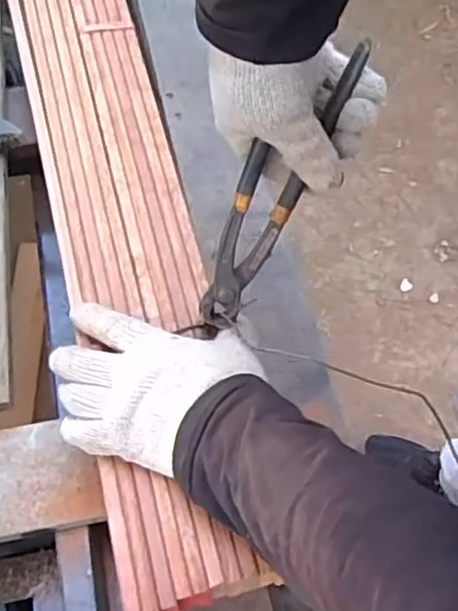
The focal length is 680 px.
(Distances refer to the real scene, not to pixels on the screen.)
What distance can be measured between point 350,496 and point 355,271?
1.250 metres

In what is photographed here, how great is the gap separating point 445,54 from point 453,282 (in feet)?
2.554

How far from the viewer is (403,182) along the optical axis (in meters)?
1.683

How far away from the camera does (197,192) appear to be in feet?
2.300

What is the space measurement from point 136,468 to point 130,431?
32 millimetres

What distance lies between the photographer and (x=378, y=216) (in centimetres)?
162.6

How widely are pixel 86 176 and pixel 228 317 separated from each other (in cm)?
20.5

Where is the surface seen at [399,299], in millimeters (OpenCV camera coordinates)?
(372, -13, 1510)

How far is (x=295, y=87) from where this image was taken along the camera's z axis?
1.405 ft

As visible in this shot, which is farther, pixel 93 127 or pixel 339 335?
pixel 339 335

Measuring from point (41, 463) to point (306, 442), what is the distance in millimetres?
265

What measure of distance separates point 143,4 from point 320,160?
1.823 ft

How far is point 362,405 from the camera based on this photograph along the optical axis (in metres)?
1.382

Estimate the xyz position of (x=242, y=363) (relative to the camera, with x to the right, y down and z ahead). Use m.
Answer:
(0.010, 0.042, 0.482)

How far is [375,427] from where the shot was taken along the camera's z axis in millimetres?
1371

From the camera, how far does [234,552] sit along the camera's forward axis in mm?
454

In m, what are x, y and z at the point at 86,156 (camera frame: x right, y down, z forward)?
(-0.132, -0.138, 0.630)

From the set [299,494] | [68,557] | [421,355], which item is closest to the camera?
[299,494]

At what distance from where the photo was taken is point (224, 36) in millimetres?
411

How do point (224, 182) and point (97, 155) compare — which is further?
point (224, 182)

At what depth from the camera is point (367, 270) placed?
1.555 m

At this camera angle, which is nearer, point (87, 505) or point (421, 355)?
point (87, 505)

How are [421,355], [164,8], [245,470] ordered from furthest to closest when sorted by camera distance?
[421,355] > [164,8] > [245,470]
